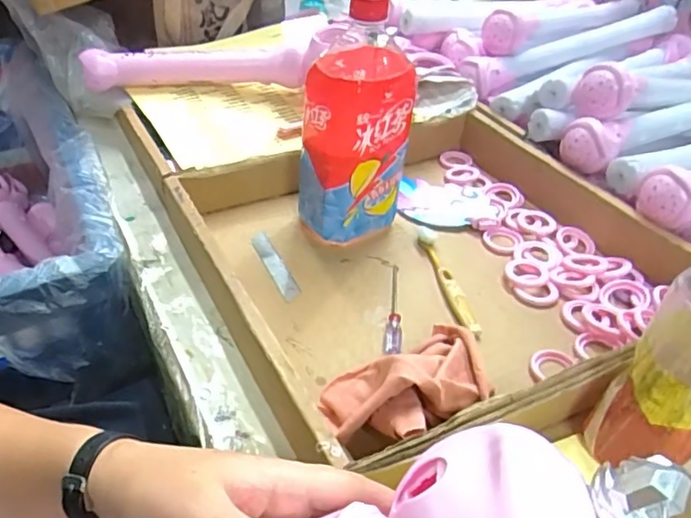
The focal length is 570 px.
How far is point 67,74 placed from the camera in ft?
2.184

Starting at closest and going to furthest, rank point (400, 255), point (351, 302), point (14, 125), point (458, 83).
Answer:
1. point (351, 302)
2. point (400, 255)
3. point (458, 83)
4. point (14, 125)

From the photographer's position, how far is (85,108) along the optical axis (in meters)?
0.667

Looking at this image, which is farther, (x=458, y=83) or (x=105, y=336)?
(x=458, y=83)

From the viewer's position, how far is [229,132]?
24.41 inches

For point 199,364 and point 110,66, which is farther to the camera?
point 110,66

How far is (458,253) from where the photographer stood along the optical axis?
1.874 feet

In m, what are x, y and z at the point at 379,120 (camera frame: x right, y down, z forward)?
(0.027, -0.115, 0.486)

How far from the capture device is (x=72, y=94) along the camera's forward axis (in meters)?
0.670

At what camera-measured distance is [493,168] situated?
66.6 cm

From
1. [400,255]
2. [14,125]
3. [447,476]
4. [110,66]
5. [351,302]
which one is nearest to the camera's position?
[447,476]

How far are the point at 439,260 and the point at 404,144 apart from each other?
0.114 metres

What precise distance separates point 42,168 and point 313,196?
2.164 feet

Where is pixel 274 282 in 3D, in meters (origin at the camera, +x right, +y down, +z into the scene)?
(-0.065, 0.021, 0.513)

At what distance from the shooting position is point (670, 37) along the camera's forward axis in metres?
0.823

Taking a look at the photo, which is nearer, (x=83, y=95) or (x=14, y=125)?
(x=83, y=95)

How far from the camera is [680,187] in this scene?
0.526 m

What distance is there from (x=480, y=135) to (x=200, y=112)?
31.8 cm

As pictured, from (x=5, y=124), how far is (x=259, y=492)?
900 mm

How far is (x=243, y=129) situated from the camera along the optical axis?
24.88 inches

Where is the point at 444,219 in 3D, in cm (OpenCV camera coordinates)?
(9.9, -4.0, 60.2)

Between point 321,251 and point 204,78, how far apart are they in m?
0.272

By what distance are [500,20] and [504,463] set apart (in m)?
0.652
